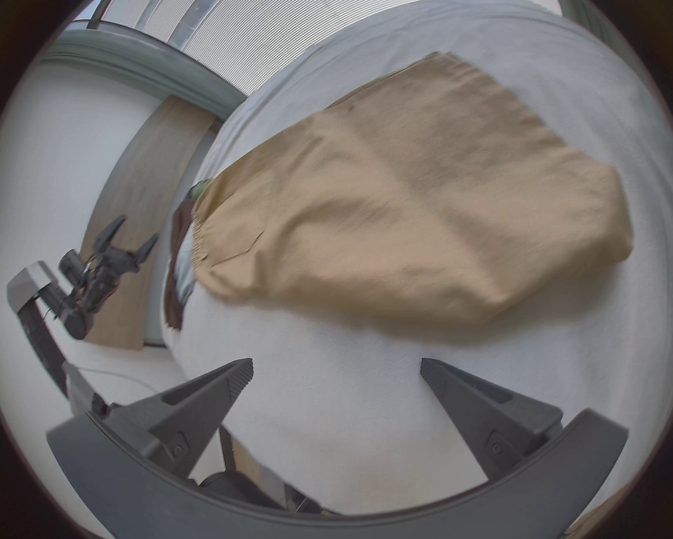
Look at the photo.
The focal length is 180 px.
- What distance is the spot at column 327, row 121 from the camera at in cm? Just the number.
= 17.2
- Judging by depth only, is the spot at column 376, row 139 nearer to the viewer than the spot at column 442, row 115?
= No
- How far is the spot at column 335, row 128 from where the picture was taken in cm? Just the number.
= 16.2
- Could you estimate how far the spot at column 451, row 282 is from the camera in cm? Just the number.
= 8.4
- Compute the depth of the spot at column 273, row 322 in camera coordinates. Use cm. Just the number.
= 17.6
